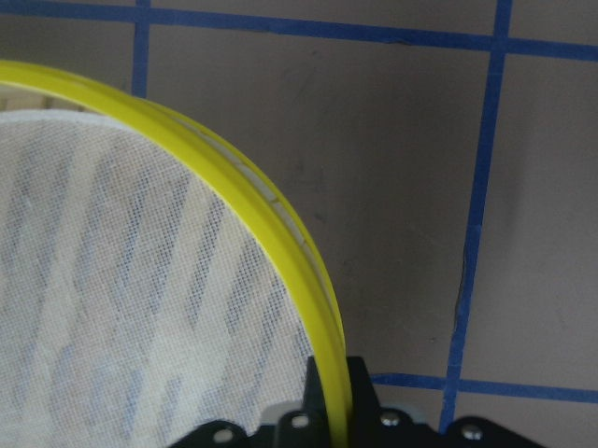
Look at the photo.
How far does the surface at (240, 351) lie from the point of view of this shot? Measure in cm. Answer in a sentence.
Measured from the camera, the surface at (240, 351) is 15.3 centimeters away.
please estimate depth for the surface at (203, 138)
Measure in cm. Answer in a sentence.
The range from the camera to the surface at (203, 138) is 11.9 centimeters.
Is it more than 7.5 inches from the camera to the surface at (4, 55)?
Yes
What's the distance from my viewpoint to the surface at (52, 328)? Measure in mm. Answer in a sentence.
The range from the camera to the surface at (52, 328) is 158 millimeters.
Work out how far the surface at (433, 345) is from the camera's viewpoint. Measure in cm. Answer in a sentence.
The surface at (433, 345) has a depth from the camera of 31.2 centimeters.
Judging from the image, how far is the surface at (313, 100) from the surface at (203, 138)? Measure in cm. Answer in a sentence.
The surface at (313, 100) and the surface at (203, 138) are 18.4 centimeters apart.
